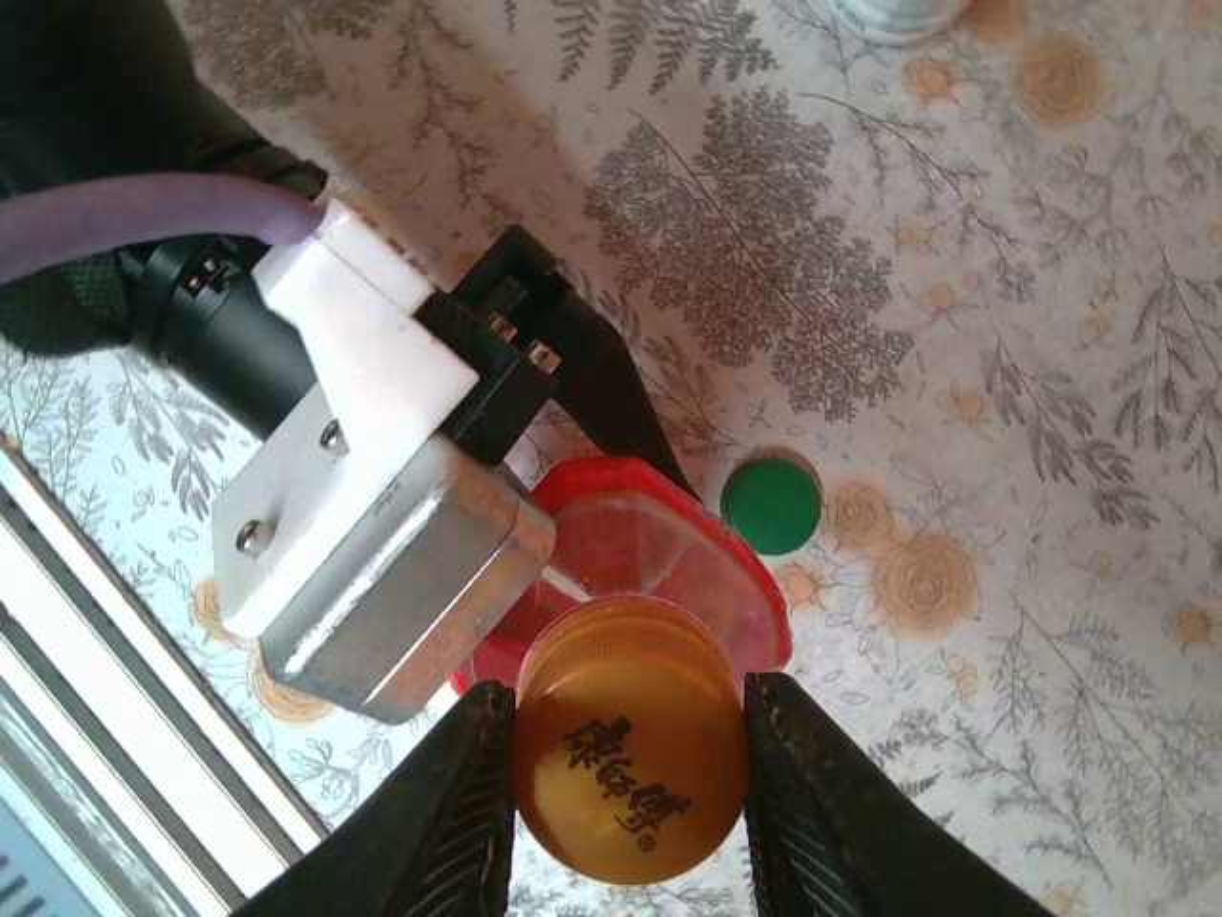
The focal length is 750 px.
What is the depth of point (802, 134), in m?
0.309
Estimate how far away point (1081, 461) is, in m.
0.316
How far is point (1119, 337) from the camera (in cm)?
31.5
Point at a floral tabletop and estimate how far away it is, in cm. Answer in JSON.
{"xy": [993, 287], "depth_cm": 31.3}
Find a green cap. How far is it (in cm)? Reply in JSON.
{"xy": [772, 501], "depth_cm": 30.5}
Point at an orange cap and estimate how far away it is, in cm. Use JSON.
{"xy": [631, 755], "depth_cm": 8.9}
